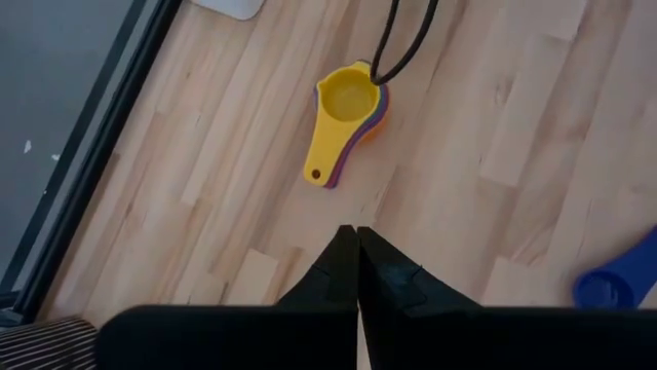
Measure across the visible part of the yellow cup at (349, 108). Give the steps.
Physical size ≈ 12.0 cm
Opposite edges: (341, 172), (356, 62)
Size in pixels = √((356 − 341)² + (172 − 62)²) = 111 px
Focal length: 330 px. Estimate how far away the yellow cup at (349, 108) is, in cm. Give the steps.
Distance from the camera = focal length × physical size ÷ size in pixels = 330 × 12.0 ÷ 111 = 35.7 cm
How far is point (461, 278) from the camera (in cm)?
37.4
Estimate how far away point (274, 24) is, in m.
0.46
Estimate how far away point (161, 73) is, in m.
0.48
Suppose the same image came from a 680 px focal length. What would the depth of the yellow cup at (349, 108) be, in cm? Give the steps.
Distance from the camera = focal length × physical size ÷ size in pixels = 680 × 12.0 ÷ 111 = 73.5 cm
